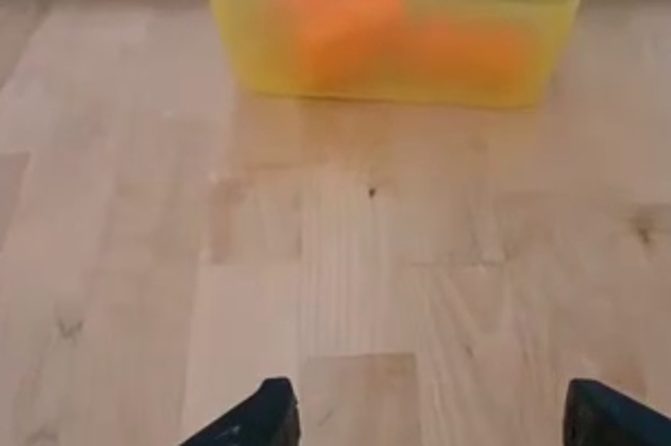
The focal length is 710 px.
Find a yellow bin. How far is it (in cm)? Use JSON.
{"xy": [420, 14], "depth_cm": 33.4}
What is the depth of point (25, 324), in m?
0.301
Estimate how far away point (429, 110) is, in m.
0.381
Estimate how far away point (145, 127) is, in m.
0.373
